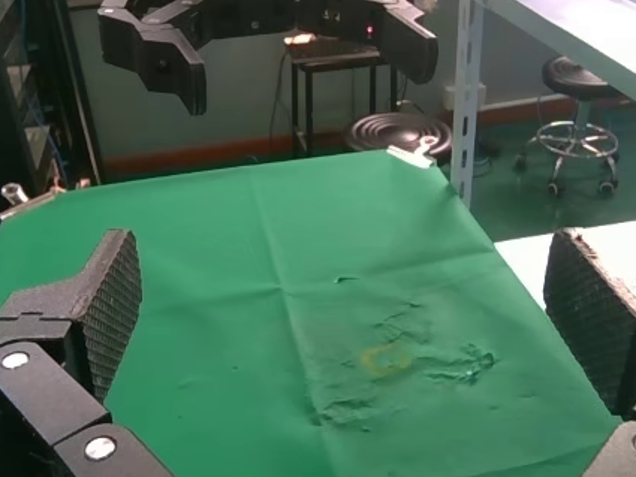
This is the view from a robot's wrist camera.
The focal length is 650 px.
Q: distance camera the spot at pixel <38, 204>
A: 83.7 centimeters or so.
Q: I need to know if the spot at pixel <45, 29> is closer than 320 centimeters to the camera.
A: yes
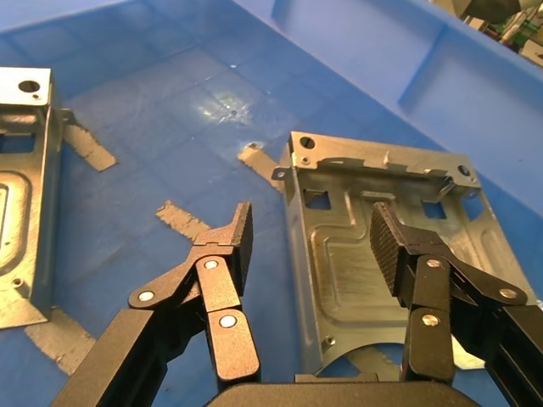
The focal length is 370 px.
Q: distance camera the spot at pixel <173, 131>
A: 21.5 centimeters or so.
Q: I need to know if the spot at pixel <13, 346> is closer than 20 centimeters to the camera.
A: yes
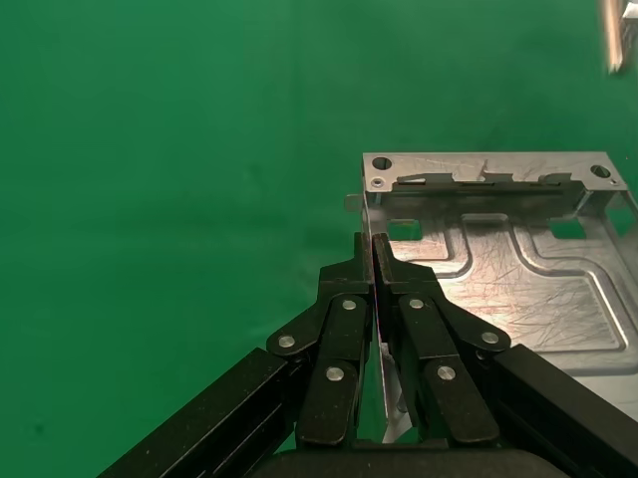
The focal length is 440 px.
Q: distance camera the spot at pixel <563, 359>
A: 14.5 centimeters or so.
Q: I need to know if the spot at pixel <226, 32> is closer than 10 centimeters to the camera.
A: no
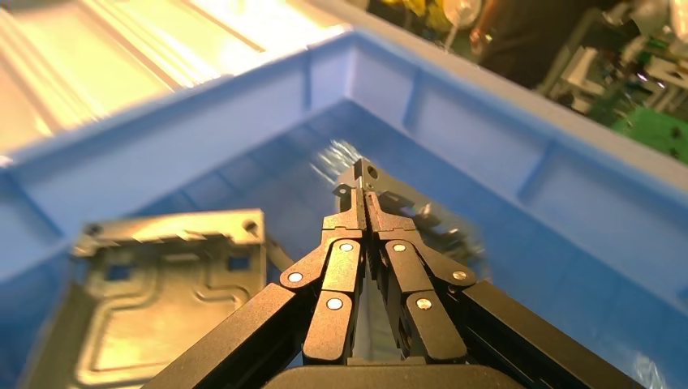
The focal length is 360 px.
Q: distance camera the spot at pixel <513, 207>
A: 30.2 centimeters or so.
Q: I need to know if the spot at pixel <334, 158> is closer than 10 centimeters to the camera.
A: no
